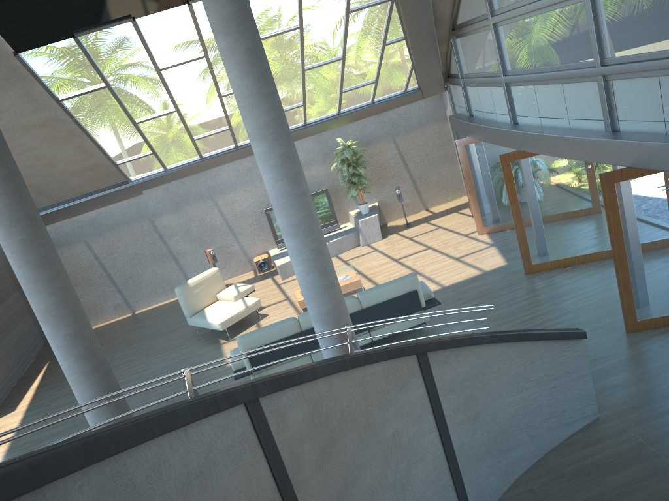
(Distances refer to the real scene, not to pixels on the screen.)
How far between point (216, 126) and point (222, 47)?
628 cm

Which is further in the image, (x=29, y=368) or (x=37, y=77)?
(x=29, y=368)

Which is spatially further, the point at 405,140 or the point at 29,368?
the point at 405,140

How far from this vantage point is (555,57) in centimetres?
731

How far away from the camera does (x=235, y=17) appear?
482 centimetres

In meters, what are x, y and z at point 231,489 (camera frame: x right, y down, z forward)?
(-0.43, 0.99, 2.40)

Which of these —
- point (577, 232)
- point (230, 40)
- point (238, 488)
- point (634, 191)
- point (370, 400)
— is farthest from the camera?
point (577, 232)

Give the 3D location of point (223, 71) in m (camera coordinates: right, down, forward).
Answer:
(-1.81, -2.91, 9.40)

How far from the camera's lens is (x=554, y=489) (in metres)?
4.95

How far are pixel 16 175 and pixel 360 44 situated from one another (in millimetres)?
6766

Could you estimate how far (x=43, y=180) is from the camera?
10716 millimetres

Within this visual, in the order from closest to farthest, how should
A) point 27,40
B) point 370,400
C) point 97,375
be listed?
point 370,400, point 97,375, point 27,40

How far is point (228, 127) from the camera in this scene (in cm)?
1119

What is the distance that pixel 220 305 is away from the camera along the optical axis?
10.9m

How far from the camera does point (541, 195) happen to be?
8.75m

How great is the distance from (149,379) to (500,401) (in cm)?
664

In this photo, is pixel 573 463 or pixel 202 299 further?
pixel 202 299

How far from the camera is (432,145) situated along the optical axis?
14225 millimetres

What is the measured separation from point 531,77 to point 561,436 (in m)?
4.86

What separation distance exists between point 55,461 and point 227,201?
40.7 feet

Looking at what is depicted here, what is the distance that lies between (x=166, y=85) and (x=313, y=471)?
758cm

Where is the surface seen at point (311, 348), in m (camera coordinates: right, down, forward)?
(-0.31, 1.34, 7.90)

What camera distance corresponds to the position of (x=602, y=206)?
8.63 m
